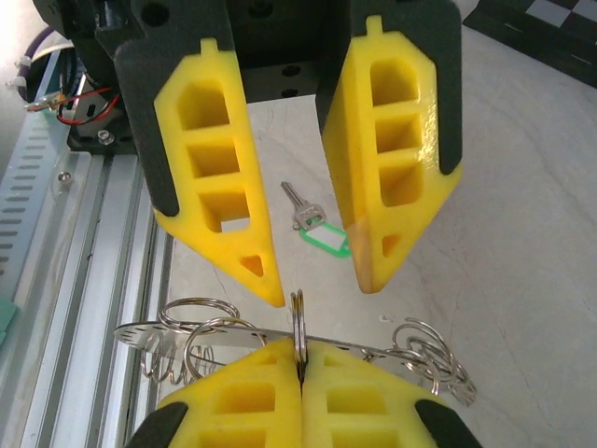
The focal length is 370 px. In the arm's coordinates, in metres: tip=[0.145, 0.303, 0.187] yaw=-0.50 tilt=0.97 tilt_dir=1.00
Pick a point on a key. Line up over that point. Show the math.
Key: pixel (310, 215)
Spot straight below the gripper: (271, 405)
Offset right in the image ≈ 0.029 m
Offset up in the image ≈ 0.147 m
Image right, in the arm's axes = (cos(yaw), sin(yaw)) = (cos(-0.50), sin(-0.50)) = (0.878, -0.479)
Image up, in the arm's axes = (-sin(yaw), cos(yaw)) = (0.479, 0.878)
Move = offset right × image right + offset up × image up = 0.029 × (0.878, -0.479) + 0.147 × (0.479, 0.878) = (0.096, 0.115) m
Goal = tip + move = (0.145, 0.303) + (0.096, 0.115) = (0.241, 0.418) m
Length of the move = √(0.096² + 0.115²) = 0.150 m
Lined up before moving (within 0.02 m)? 0.150 ≥ 0.02, so no
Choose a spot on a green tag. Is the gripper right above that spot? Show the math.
Green tag: pixel (330, 238)
Spot straight below the gripper: (271, 405)
Offset right in the image ≈ 0.046 m
Offset up in the image ≈ 0.125 m
Image right, in the arm's axes = (cos(yaw), sin(yaw)) = (cos(-0.50), sin(-0.50)) = (0.878, -0.479)
Image up, in the arm's axes = (-sin(yaw), cos(yaw)) = (0.479, 0.878)
Move = offset right × image right + offset up × image up = 0.046 × (0.878, -0.479) + 0.125 × (0.479, 0.878) = (0.100, 0.088) m
Goal = tip + move = (0.145, 0.303) + (0.100, 0.088) = (0.245, 0.391) m
Length of the move = √(0.100² + 0.088²) = 0.133 m
Lined up (within 0.02 m)? 0.133 ≥ 0.02, so no
